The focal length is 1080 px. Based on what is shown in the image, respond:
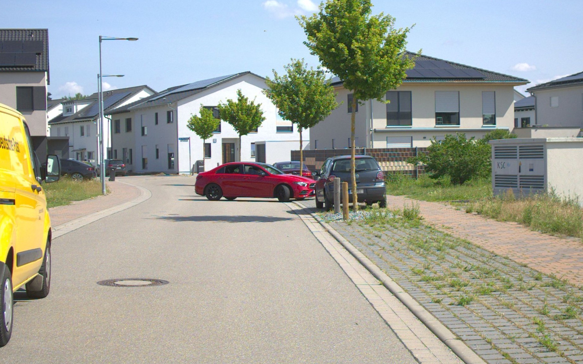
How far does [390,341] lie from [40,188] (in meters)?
3.58

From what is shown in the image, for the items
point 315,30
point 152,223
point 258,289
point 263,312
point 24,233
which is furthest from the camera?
point 315,30

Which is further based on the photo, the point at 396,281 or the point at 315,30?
the point at 315,30

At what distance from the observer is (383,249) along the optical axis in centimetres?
1706

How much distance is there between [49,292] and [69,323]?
1310mm

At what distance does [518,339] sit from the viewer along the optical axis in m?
8.84

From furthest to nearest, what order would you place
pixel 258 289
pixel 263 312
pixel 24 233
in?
1. pixel 258 289
2. pixel 263 312
3. pixel 24 233

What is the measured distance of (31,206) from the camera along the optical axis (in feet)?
31.3

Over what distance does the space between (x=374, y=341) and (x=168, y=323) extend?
82.5 inches

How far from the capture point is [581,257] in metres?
14.9

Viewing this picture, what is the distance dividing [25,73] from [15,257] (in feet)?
177

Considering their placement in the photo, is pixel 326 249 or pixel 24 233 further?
pixel 326 249

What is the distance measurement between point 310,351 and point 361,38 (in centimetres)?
1730

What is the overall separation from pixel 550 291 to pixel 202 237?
9.53 m

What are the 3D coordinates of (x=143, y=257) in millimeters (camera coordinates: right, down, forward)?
(-2215, 1127, 16140)

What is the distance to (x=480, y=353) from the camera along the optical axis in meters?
8.49

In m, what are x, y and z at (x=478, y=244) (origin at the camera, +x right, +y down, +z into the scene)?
(2.99, 0.99, 17.25)

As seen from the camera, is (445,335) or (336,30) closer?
(445,335)

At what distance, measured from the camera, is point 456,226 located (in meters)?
21.1

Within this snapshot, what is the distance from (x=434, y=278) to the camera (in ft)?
42.7

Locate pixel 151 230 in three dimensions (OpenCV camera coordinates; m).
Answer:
(-2.81, 0.98, 21.77)

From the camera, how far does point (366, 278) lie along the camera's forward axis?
13.7 metres

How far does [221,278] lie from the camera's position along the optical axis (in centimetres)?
1354
